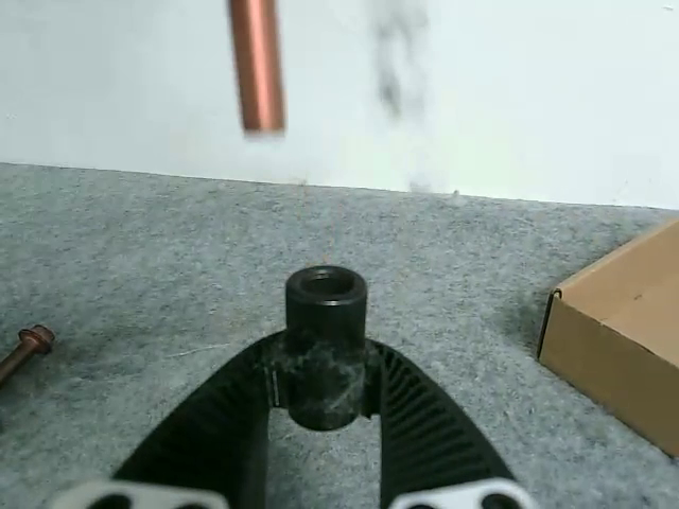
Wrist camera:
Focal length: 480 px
Is the spot at pixel column 278, row 422 at less than 10 centimeters from the camera?
A: No
B: Yes
A
I want to know how far the spot at pixel column 465, row 273 is from the spot at pixel column 112, row 347.
A: 83.5 centimeters
B: 24.0 centimeters
C: 12.9 centimeters
D: 44.7 centimeters
B
How far is the spot at pixel column 465, row 273 from me, looking through this camera?
A: 202.5 centimeters
B: 62.4 centimeters
C: 34.7 centimeters
D: 112.4 centimeters
C
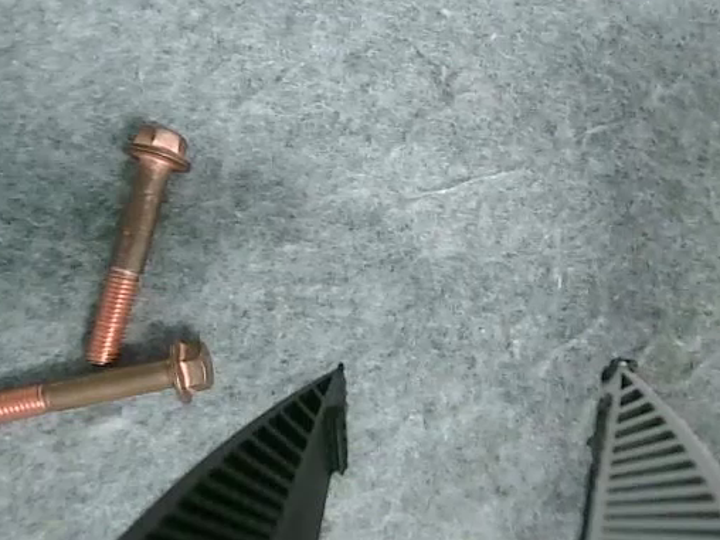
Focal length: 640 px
Is the spot at pixel column 496, row 228 at less than 40 centimeters from the camera?
A: No
B: Yes
B
I want to know how far the spot at pixel column 506, row 455 is from the spot at pixel column 496, row 228.
A: 7.9 centimeters
B: 4.7 centimeters
A
How far is the spot at pixel column 220, row 502 from me, looking through this camera?
A: 9.5 centimeters
B: 15.4 centimeters
C: 40.3 centimeters
D: 24.9 centimeters
A
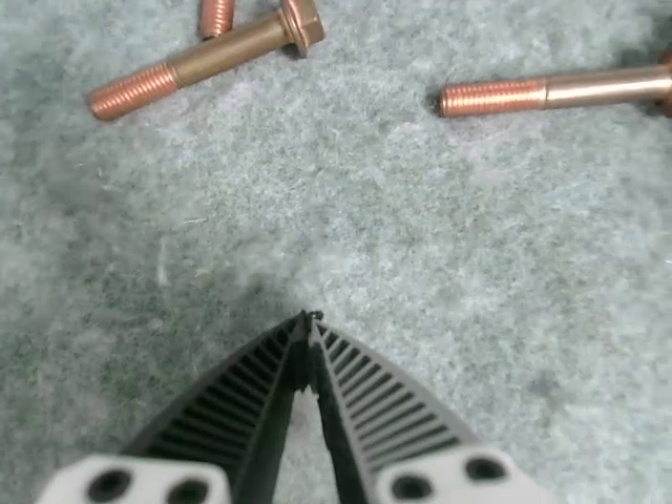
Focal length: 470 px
Is the spot at pixel column 153, row 126 at less than 10 centimeters from the camera?
A: Yes
B: No
B
I want to know how far the spot at pixel column 447, row 463 is from the spot at pixel column 290, row 438.
A: 7.2 centimeters
B: 3.5 centimeters
C: 10.2 centimeters
D: 5.0 centimeters
A
How far is the spot at pixel column 483, row 34 from me, looking through this camera?
A: 9.2 centimeters
B: 14.3 centimeters
B
